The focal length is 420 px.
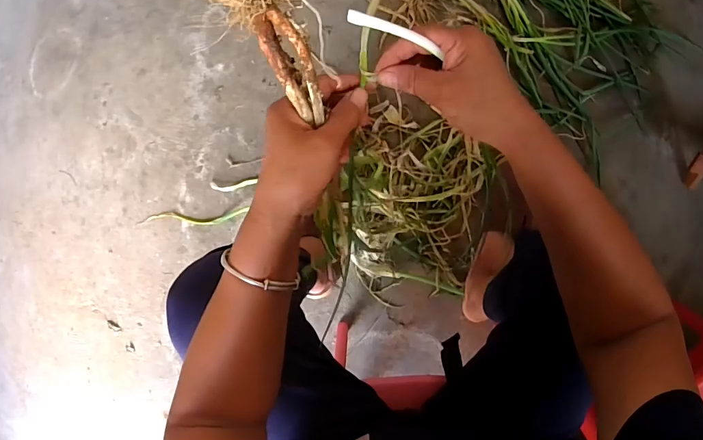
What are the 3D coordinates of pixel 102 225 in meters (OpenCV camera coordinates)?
(-0.614, 0.014, 0.912)

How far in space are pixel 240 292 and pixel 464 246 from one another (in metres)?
0.581

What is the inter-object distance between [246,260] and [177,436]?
0.549ft

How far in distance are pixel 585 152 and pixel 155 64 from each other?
0.968 m

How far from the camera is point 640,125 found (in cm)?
73.9

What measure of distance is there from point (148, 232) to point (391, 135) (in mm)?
582

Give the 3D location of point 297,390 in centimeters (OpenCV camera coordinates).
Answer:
(-5.1, 17.6, 40.8)

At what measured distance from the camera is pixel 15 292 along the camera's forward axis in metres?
0.984

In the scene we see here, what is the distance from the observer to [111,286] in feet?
3.015

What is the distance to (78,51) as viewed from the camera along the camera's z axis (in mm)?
878

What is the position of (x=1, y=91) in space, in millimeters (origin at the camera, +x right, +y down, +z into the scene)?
(-1082, -427, 942)

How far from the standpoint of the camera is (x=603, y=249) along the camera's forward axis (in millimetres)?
263

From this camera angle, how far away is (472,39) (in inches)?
10.50

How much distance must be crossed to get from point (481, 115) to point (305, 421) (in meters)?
0.346

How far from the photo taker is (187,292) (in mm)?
390

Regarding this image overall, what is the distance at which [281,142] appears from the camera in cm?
28.9

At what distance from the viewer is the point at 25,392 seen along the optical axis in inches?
39.58
